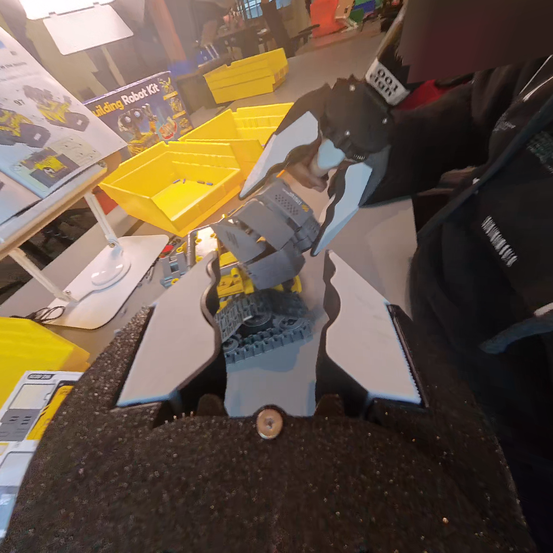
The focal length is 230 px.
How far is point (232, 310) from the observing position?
0.234m

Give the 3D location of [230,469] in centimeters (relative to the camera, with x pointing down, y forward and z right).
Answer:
(3.8, 4.5, -0.9)

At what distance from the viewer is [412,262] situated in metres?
0.298

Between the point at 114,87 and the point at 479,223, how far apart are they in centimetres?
82.9

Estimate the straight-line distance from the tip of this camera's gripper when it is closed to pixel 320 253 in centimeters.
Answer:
22.1

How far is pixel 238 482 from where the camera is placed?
43mm

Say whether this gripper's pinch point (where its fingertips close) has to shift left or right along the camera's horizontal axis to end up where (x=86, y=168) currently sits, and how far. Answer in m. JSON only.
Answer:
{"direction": "left", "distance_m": 0.289}

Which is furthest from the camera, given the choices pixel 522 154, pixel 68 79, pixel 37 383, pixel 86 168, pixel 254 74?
pixel 254 74

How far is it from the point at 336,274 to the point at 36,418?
0.331 m

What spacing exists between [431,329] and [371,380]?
7.63 inches

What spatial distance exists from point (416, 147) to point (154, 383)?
44.9 cm

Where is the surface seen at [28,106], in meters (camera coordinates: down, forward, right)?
(-0.239, 0.325, -0.348)

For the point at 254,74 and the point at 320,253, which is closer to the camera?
the point at 320,253

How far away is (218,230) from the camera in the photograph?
0.175m

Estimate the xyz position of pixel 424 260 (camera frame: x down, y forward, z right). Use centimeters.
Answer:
(-1.8, 25.7, 16.3)

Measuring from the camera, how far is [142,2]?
52.4 centimetres

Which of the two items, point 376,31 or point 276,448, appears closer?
point 276,448

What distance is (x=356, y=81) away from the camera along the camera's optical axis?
0.219 m

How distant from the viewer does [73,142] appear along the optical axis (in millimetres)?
350

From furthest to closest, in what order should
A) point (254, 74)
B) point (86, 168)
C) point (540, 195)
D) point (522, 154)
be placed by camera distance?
point (254, 74) > point (86, 168) > point (522, 154) > point (540, 195)

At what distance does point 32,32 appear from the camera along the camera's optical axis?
0.504 m

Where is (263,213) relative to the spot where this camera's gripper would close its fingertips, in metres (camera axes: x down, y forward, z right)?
(-0.034, 0.026, -0.010)

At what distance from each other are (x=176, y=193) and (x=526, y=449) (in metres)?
0.729

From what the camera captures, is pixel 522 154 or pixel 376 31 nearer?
pixel 522 154

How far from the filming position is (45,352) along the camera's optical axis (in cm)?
30.7

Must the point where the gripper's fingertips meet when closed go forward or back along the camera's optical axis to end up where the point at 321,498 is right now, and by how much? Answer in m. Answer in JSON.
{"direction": "back", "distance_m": 0.111}

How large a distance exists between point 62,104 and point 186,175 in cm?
31.4
